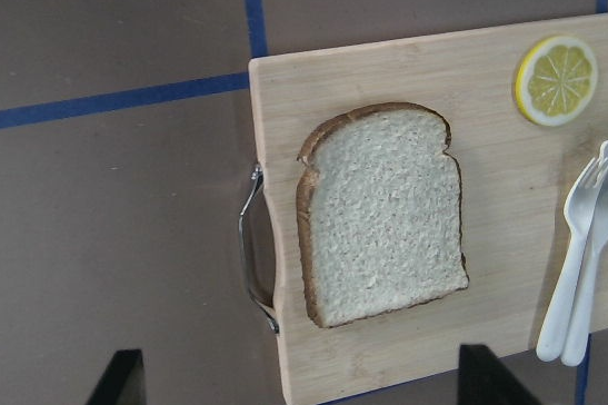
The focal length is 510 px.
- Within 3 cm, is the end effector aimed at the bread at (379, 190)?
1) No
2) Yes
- 1
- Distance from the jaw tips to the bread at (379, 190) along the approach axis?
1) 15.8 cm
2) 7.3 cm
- 1
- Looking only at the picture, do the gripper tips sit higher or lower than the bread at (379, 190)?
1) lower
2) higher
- 1
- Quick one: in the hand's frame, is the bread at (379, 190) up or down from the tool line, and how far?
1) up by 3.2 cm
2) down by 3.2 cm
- 1
